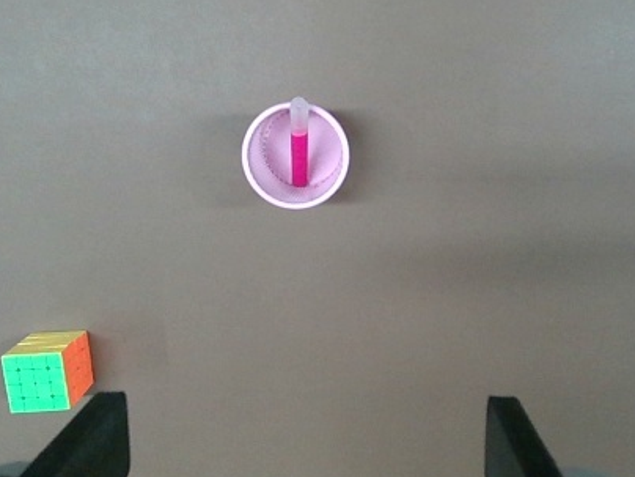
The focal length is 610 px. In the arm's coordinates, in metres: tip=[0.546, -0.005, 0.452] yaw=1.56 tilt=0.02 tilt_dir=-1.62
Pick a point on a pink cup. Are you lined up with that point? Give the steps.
Pink cup: at (269, 180)
Where the gripper would land: (346, 224)
Gap right in the picture ≈ -0.070 m
Gap up in the picture ≈ 0.048 m
Picture right, in the arm's axes = (cos(yaw), sin(yaw)) = (cos(1.56), sin(1.56)) = (0.011, 1.000)
Picture up, in the arm's axes = (-sin(yaw), cos(yaw)) = (-1.000, 0.011)
Move = gap right × picture right + gap up × picture up = -0.070 × (0.011, 1.000) + 0.048 × (-1.000, 0.011) = (-0.049, -0.069) m
Goal = tip + move = (0.546, -0.005) + (-0.049, -0.069) = (0.497, -0.074) m
Distance to move = √((-0.049)² + (-0.069)²) = 0.085 m
Lined up (within 0.02 m)? 0.085 ≥ 0.02, so no
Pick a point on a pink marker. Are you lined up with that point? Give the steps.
Pink marker: at (297, 109)
Where the gripper would land: (346, 224)
Gap right in the picture ≈ -0.034 m
Gap up in the picture ≈ 0.108 m
Picture right, in the arm's axes = (cos(yaw), sin(yaw)) = (cos(1.56), sin(1.56)) = (0.011, 1.000)
Picture up, in the arm's axes = (-sin(yaw), cos(yaw)) = (-1.000, 0.011)
Move = gap right × picture right + gap up × picture up = -0.034 × (0.011, 1.000) + 0.108 × (-1.000, 0.011) = (-0.108, -0.033) m
Goal = tip + move = (0.546, -0.005) + (-0.108, -0.033) = (0.438, -0.038) m
Distance to move = √((-0.108)² + (-0.033)²) = 0.113 m
Lined up (within 0.02 m)? 0.113 ≥ 0.02, so no
